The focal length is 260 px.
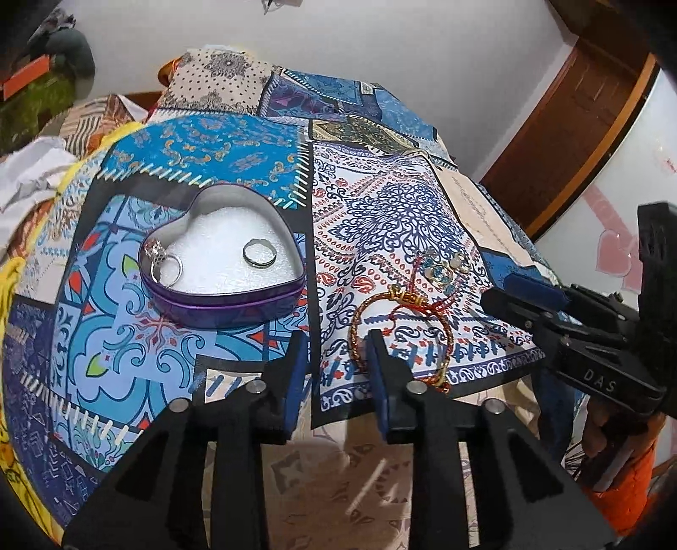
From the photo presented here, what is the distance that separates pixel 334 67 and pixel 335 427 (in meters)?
1.564

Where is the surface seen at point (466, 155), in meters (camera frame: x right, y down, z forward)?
(1.069, -0.984, 1.836)

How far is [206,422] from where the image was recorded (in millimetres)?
61

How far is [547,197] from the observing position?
4.226 ft

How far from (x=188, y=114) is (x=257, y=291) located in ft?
1.558

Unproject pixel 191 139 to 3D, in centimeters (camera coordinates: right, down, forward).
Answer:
(-15.5, -13.9, 21.4)

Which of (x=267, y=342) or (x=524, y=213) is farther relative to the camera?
(x=524, y=213)

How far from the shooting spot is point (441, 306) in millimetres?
161

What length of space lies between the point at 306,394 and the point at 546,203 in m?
1.913

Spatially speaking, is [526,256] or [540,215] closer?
[526,256]

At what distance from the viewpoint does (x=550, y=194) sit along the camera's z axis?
1.264 m

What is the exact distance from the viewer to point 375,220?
0.222 m

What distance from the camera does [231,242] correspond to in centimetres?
15.5

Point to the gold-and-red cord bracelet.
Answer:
(391, 321)

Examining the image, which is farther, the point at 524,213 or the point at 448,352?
the point at 524,213

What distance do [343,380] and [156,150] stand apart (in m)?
0.253

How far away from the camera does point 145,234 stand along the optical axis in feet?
0.502

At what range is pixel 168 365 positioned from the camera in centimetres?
11.2
